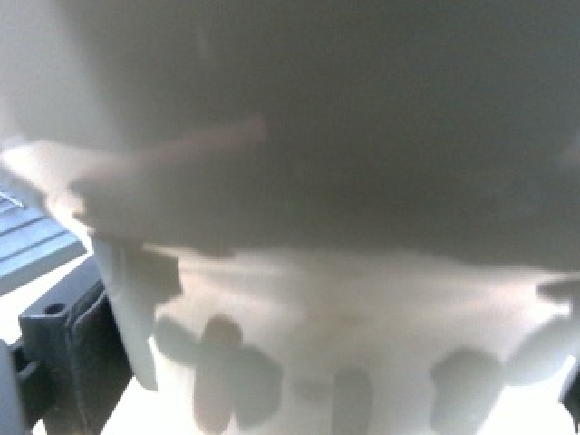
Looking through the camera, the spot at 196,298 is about 0.059 m away.
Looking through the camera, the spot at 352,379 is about 0.061 m away.
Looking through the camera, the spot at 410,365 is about 0.060 m away.
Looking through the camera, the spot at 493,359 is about 0.061 m away.
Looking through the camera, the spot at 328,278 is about 0.054 m away.
